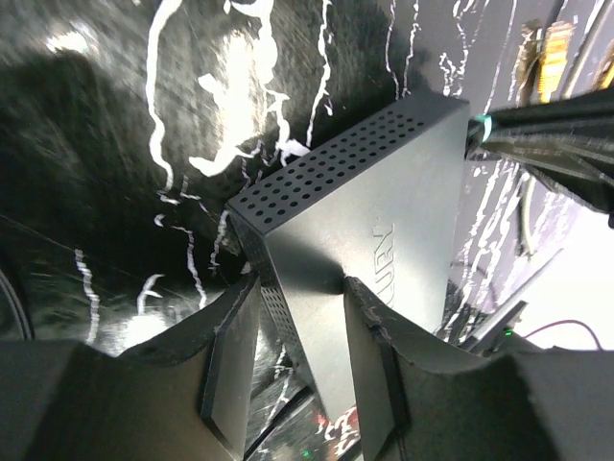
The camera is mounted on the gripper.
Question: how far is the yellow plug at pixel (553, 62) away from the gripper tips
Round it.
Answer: 0.23m

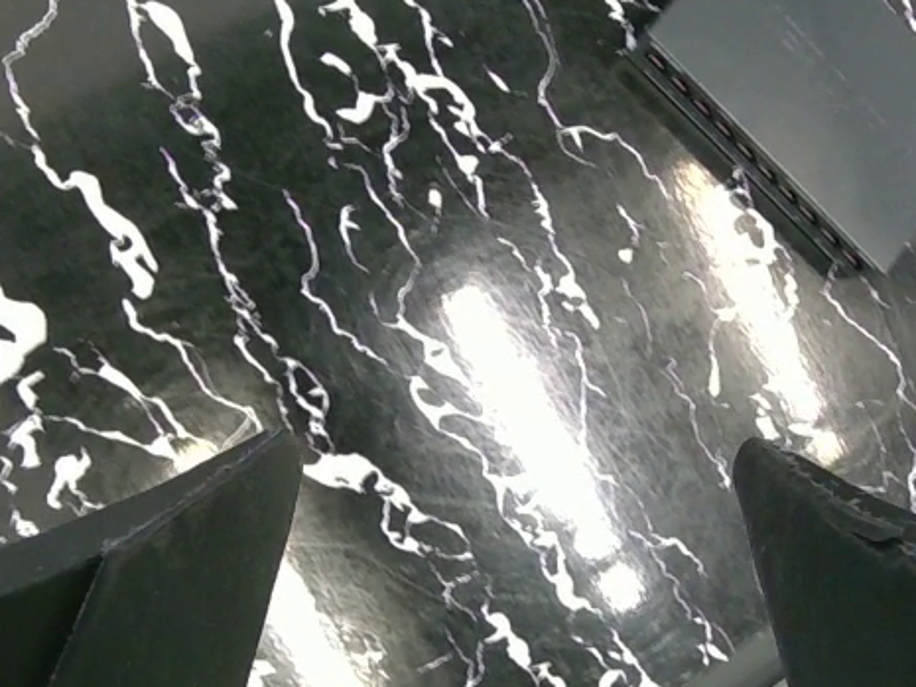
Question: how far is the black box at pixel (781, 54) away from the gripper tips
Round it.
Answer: 0.28m

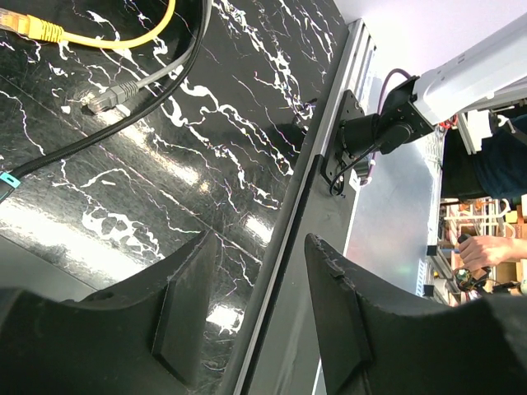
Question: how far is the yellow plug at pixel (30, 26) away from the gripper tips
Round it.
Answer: 0.24m

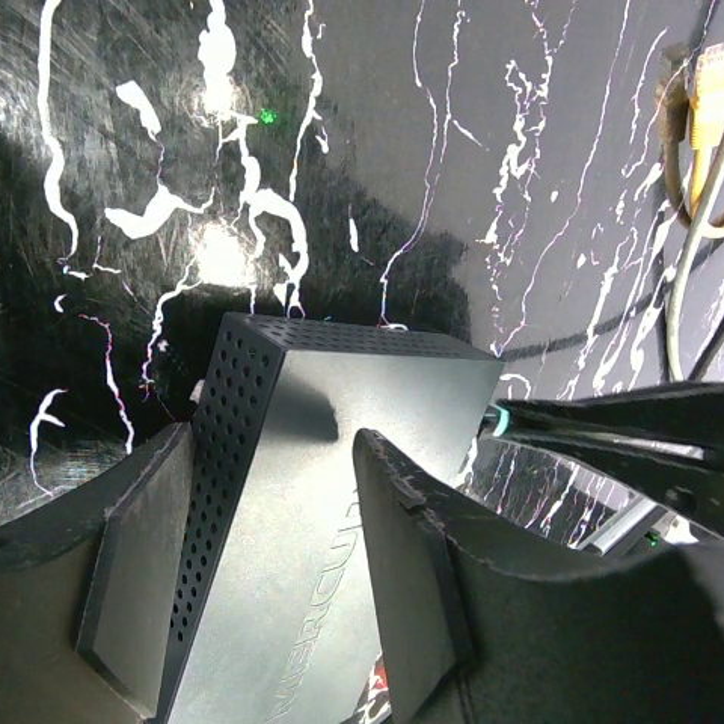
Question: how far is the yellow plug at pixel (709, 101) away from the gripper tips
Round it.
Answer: 0.25m

